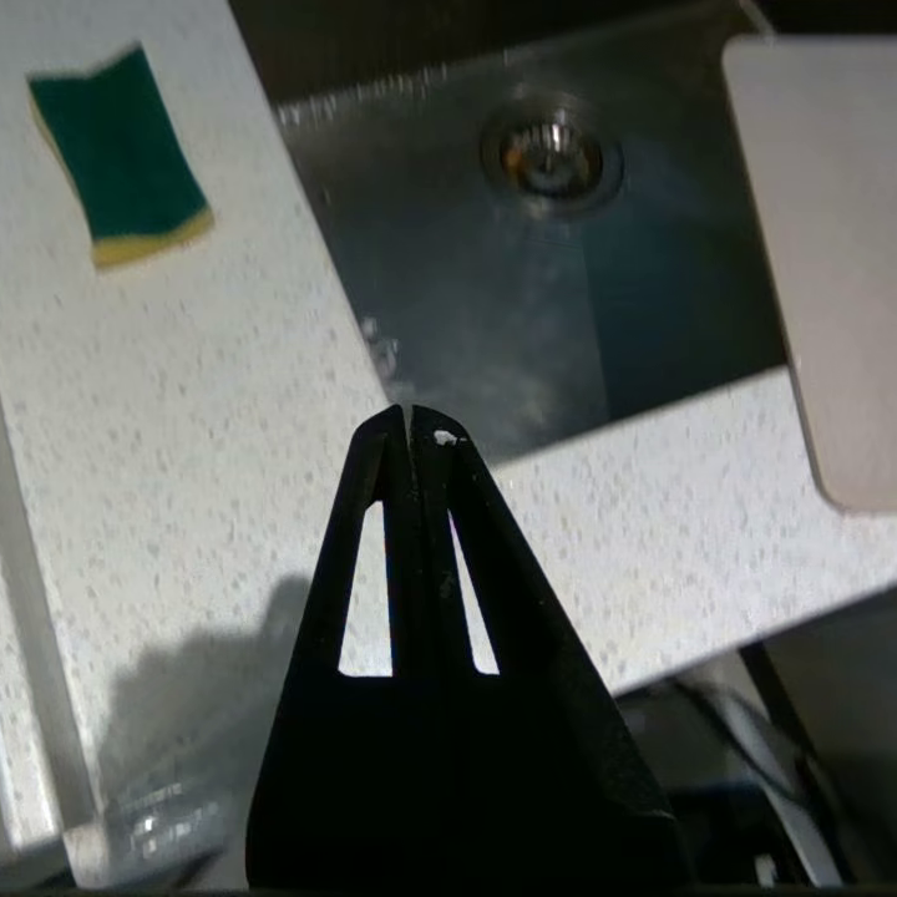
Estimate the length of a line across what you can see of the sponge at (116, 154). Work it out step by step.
True size ≈ 5.1 cm
Edge pixels: (67, 174), (175, 132)
Apparent size = sqrt((175 - 67)^2 + (174 - 132)^2) = 116 px
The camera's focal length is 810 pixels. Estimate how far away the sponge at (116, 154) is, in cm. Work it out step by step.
Distance = focal length * true size / apparent size = 810 * 5.1 / 116 = 35.6 cm
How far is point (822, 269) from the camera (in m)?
0.370
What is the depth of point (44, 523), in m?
0.327
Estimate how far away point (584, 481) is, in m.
0.336
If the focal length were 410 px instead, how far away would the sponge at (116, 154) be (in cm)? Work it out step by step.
Distance = focal length * true size / apparent size = 410 * 5.1 / 116 = 18.0 cm
